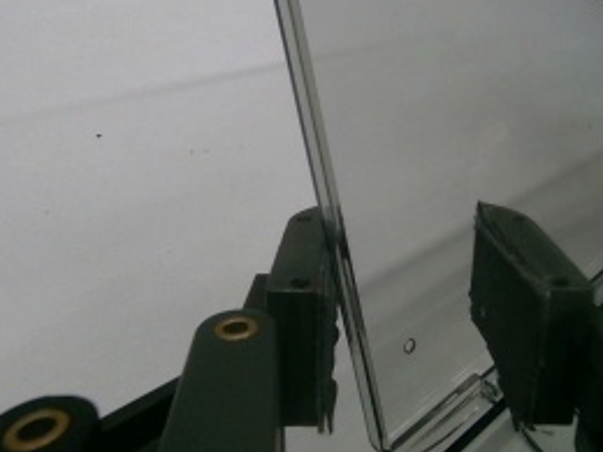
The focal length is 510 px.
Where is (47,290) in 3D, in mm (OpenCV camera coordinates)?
(-76, 19, 160)

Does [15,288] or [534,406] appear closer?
[534,406]

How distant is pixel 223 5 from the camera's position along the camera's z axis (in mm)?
294

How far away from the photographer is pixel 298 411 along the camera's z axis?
0.079 meters

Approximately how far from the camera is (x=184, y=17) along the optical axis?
0.277m

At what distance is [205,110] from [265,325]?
17.5cm

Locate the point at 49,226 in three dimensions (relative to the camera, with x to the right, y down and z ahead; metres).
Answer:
(-0.082, 0.000, 0.175)

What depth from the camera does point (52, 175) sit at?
0.622 ft

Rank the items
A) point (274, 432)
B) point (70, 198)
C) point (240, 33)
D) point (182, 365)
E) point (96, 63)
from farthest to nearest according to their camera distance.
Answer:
point (240, 33) → point (96, 63) → point (70, 198) → point (182, 365) → point (274, 432)

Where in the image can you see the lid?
(462,114)

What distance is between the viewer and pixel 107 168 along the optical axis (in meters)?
0.196

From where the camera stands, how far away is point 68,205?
182 millimetres

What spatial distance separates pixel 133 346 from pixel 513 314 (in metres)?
0.113

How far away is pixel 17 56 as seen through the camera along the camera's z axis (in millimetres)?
230

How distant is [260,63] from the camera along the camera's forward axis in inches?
10.26

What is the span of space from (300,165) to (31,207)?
9.9 cm

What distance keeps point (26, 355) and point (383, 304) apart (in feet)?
0.347

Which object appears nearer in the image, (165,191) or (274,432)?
(274,432)
